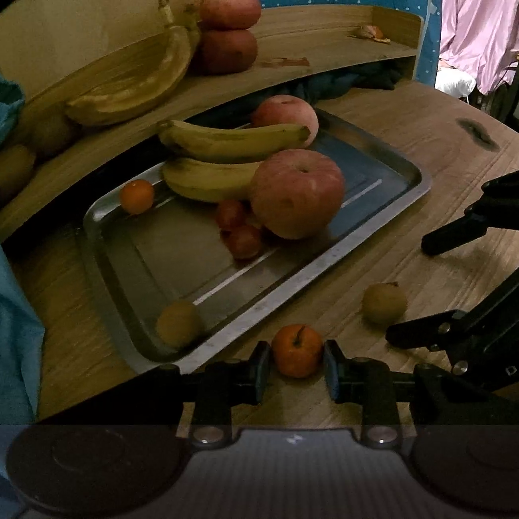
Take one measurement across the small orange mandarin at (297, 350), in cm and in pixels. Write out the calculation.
Physical size ≈ 3.0 cm
Edge pixels: (297, 323), (297, 378)
Apparent size = 378 - 323 = 55 px
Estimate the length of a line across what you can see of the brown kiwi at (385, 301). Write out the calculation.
Physical size ≈ 3.0 cm
Edge pixels: (362, 318), (403, 290)
Apparent size = √((403 - 362)² + (318 - 290)²) = 50 px
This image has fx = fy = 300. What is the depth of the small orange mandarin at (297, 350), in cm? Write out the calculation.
Distance = focal length × physical size / apparent size = 300 × 3.0 / 55 = 16.4 cm
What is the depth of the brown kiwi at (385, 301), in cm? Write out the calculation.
Distance = focal length × physical size / apparent size = 300 × 3.0 / 50 = 18.0 cm
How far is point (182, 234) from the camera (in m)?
0.224
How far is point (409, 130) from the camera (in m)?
0.319
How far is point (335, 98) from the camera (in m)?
0.364
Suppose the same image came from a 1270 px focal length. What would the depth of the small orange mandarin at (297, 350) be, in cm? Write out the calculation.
Distance = focal length × physical size / apparent size = 1270 × 3.0 / 55 = 69.3 cm
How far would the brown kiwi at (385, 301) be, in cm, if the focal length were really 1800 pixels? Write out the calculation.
Distance = focal length × physical size / apparent size = 1800 × 3.0 / 50 = 108.0 cm
